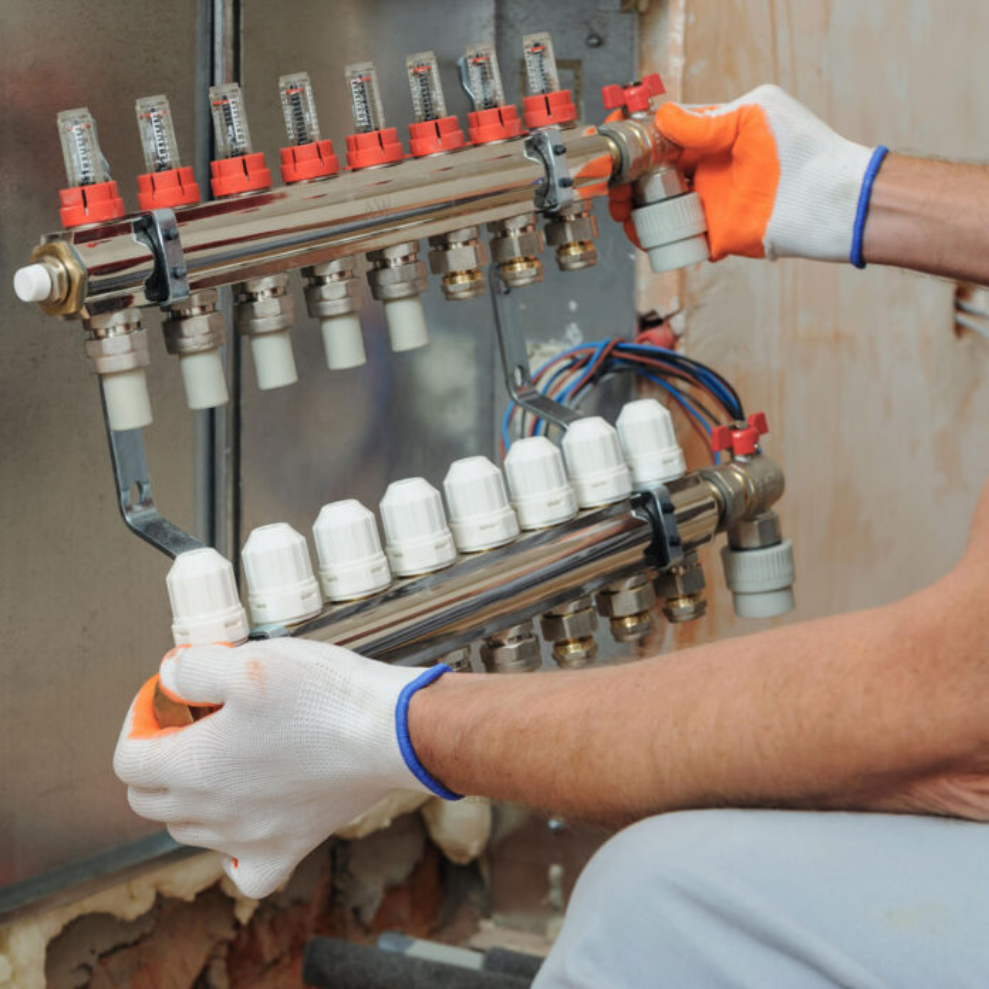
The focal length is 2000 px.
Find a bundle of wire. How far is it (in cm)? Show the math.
Location: (641, 363)
Opposite edges: (533, 382), (735, 391)
Size in pixels = sqrt((735 - 533)^2 + (391 - 382)^2) = 202 px
Real size: about 15.5 cm
Depth = focal length * real size / size in pixels = 2000 * 15.5 / 202 = 153.5 cm
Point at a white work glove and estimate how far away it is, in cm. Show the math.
Location: (270, 749)
Opposite edges: (122, 780), (444, 669)
Size in pixels = sqrt((444 - 122)^2 + (780 - 669)^2) = 341 px
Real size: about 18.2 cm
Depth = focal length * real size / size in pixels = 2000 * 18.2 / 341 = 106.7 cm
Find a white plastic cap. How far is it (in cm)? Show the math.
Location: (205, 600)
Opposite edges: (191, 550), (216, 641)
Size in pixels = sqrt((216 - 191)^2 + (641 - 550)^2) = 94 px
Real size: about 5.2 cm
Depth = focal length * real size / size in pixels = 2000 * 5.2 / 94 = 110.6 cm
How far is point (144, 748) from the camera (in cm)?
107.6
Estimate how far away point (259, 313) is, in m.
1.148
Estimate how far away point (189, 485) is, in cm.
133.8
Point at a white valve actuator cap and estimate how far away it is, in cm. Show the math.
Location: (415, 527)
Opposite edges: (405, 479), (425, 573)
Size in pixels = sqrt((425 - 405)^2 + (573 - 479)^2) = 96 px
Real size: about 5.7 cm
Depth = focal length * real size / size in pixels = 2000 * 5.7 / 96 = 118.8 cm
